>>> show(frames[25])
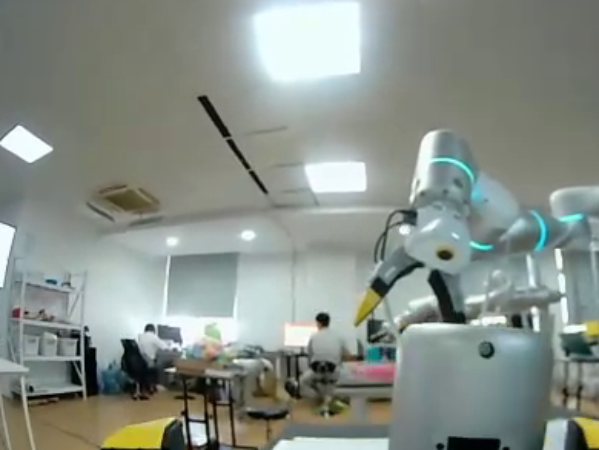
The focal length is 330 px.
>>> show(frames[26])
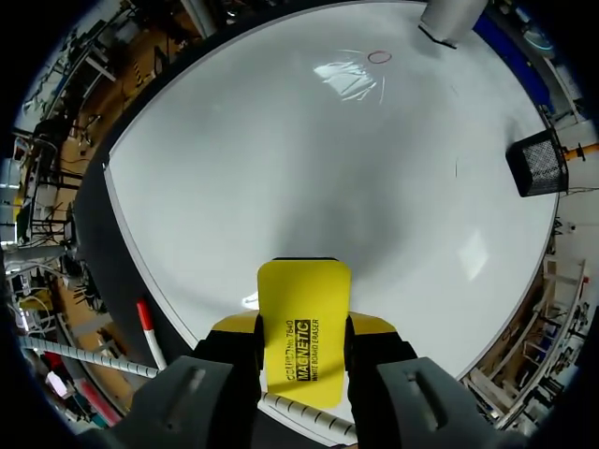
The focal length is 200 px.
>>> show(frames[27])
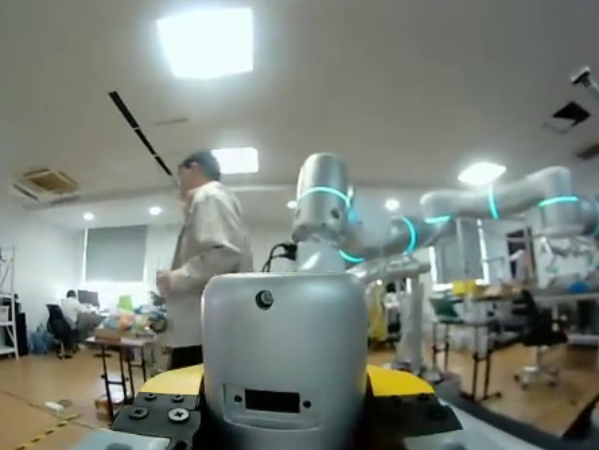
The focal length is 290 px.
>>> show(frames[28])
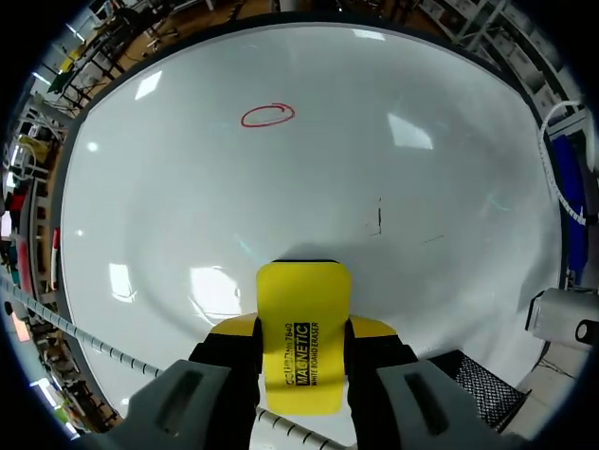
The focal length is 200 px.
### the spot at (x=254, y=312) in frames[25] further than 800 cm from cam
No

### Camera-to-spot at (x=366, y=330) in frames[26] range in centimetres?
8 cm

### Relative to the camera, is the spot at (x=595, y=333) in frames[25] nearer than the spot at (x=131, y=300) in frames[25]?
Yes

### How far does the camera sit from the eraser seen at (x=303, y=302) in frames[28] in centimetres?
9 cm

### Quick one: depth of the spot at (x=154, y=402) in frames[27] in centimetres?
7 cm

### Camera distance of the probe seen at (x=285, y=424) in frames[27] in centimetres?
6 cm

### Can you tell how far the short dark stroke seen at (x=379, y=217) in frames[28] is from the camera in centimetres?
13 cm

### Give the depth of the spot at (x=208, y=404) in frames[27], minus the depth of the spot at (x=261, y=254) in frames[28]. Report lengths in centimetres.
-6 cm

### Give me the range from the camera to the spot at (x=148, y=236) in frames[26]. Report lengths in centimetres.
17 cm

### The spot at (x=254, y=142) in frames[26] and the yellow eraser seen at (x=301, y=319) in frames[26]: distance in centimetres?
15 cm

